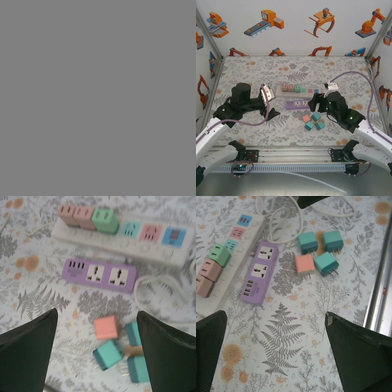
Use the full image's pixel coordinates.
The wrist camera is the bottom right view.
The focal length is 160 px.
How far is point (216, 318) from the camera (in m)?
0.12
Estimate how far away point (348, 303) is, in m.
0.36
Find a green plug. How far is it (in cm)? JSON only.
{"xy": [219, 255], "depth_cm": 36.0}
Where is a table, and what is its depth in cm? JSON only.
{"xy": [287, 359], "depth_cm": 34.9}
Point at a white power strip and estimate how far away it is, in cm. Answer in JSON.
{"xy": [237, 233], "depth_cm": 42.4}
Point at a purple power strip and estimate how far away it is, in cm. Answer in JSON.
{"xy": [259, 271], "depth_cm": 38.8}
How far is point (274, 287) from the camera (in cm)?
40.0
